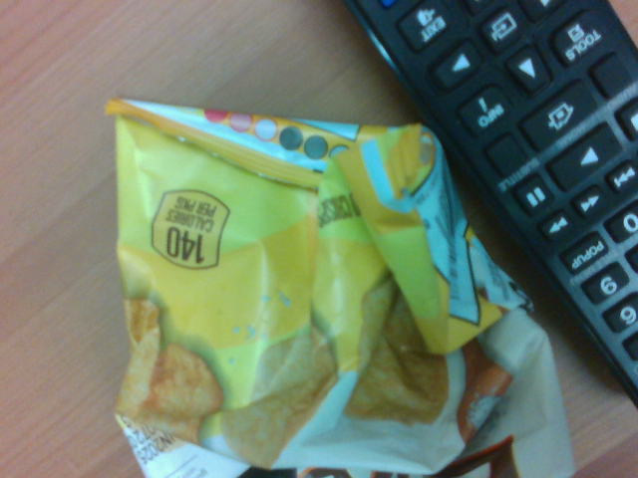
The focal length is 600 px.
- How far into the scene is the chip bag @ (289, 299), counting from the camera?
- 110 millimetres
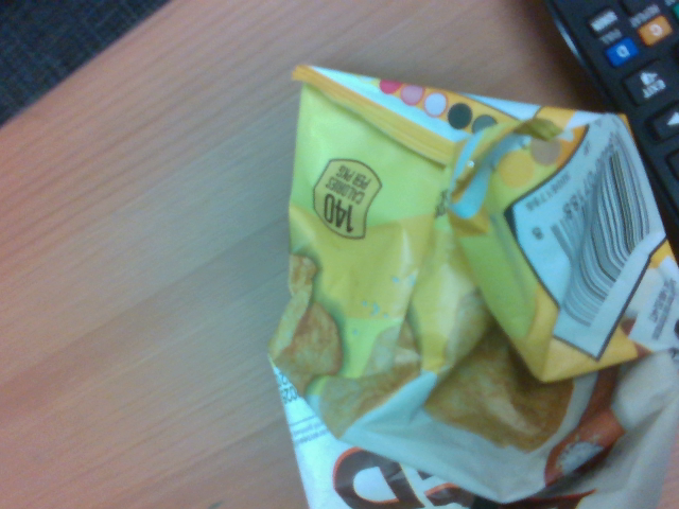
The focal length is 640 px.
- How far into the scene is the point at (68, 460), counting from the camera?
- 193 millimetres
